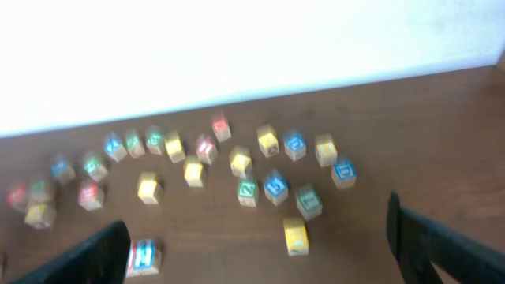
Q: Along the approach vector, what's the offset from the TCP to the yellow cube at <297, 241>? Roughly is fine. Write numbers in words.
A: twenty-one centimetres
Q: In the image from the wrist camera, what shift lines the gripper up on the yellow cube at <297, 241>? Roughly is fine. Write numbers in words.
A: right by seven centimetres, down by twenty-two centimetres
Q: In the photo, does the plain cream wooden cube at <150, 188> appear to the left of the hand? Write 1 for yes and 0 for no.
A: 1
Q: How far to go forward till I'm level with the plain cream wooden cube at <150, 188>? Roughly is fine. Write numbers in words.
A: thirty-one centimetres
